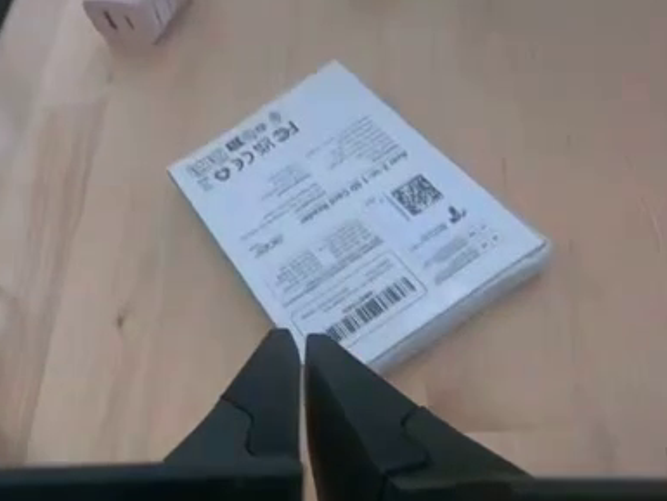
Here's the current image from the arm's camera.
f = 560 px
Question: How far from the camera would you say the spot at (x=510, y=357) is?
Answer: roughly 17.9 centimetres

Question: What's the camera-distance offset of the spot at (x=558, y=196) beyond the spot at (x=326, y=449)?
Answer: roughly 12.2 centimetres

Question: Along the viewing direction, how far away is the spot at (x=402, y=153)?
Answer: roughly 20.8 centimetres

Question: Need the farther of the spot at (x=260, y=14) and the spot at (x=420, y=383) from the camera.
Answer: the spot at (x=260, y=14)

Question: Could you estimate how far the spot at (x=82, y=333) is from the camera?
Answer: roughly 20.5 centimetres

Question: Can you measure the spot at (x=402, y=153) to the spot at (x=510, y=357)?
Answer: roughly 7.9 centimetres

Question: dist the spot at (x=326, y=449) to the spot at (x=420, y=383)?
Answer: roughly 9.9 centimetres

